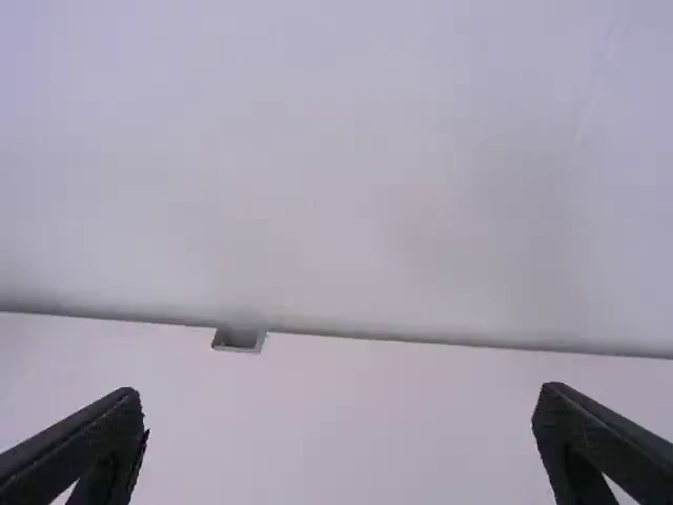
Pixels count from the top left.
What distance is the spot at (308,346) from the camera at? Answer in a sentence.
Seen from the camera, the spot at (308,346) lies at a depth of 50.6 centimeters.
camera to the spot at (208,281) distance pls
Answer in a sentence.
The spot at (208,281) appears at a camera distance of 50.4 centimeters.
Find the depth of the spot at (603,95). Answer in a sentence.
Measured from the camera, the spot at (603,95) is 29.2 centimeters away.
